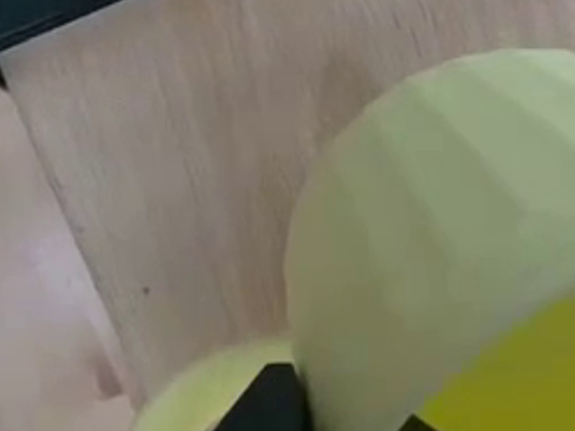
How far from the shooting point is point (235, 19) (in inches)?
6.81

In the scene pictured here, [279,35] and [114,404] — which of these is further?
[114,404]

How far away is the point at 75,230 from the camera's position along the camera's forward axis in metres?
0.172

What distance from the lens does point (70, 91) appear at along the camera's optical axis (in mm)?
170

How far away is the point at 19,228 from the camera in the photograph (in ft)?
1.034

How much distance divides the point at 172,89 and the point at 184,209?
0.027 meters

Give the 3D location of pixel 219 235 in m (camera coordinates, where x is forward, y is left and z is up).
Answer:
(0.173, 0.016, -0.005)

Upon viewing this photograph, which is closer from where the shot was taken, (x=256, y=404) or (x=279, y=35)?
(x=256, y=404)

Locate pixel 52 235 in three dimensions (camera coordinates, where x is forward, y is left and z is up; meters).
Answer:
(0.316, 0.100, -0.008)

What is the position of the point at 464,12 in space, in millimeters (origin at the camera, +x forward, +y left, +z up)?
(178, -40, 46)

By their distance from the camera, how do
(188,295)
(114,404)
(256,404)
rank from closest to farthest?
(256,404) → (188,295) → (114,404)

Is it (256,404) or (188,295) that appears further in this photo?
(188,295)

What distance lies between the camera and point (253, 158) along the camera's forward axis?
0.570 feet

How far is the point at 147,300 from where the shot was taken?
17.2cm

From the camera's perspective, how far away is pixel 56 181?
6.73 inches

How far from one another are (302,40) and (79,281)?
0.183m

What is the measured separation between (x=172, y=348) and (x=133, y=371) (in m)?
0.011

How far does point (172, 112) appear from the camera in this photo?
172mm

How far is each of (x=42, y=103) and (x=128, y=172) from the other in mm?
24

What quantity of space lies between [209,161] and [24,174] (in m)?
0.170

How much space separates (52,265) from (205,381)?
166 millimetres

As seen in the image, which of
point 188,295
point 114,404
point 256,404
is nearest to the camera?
point 256,404

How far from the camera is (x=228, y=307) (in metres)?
0.174
